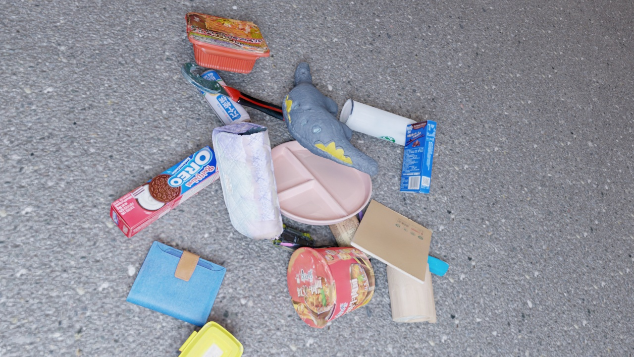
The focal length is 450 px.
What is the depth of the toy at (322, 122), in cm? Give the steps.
Opposite edges: (298, 65), (375, 174)
Real size across the view ≈ 28.1 cm
Size in the image = sqrt((375 - 298)^2 + (174 - 65)^2) = 133 px
Depth = focal length * real size / size in the image = 450 * 28.1 / 133 = 95.1 cm
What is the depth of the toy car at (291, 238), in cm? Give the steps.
Opposite edges: (280, 234), (314, 247)
Real size across the view ≈ 6.9 cm
Size in the image = sqrt((314 - 280)^2 + (247 - 234)^2) = 36 px
Depth = focal length * real size / size in the image = 450 * 6.9 / 36 = 86.2 cm
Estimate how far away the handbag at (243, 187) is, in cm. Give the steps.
Opposite edges: (238, 122), (258, 239)
Real size across the view ≈ 20.5 cm
Size in the image = sqrt((258 - 238)^2 + (239 - 122)^2) = 119 px
Depth = focal length * real size / size in the image = 450 * 20.5 / 119 = 77.5 cm
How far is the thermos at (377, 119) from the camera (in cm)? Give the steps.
Opposite edges: (341, 111), (406, 133)
Real size across the view ≈ 16.2 cm
Size in the image = sqrt((406 - 341)^2 + (133 - 111)^2) = 69 px
Depth = focal length * real size / size in the image = 450 * 16.2 / 69 = 105.7 cm
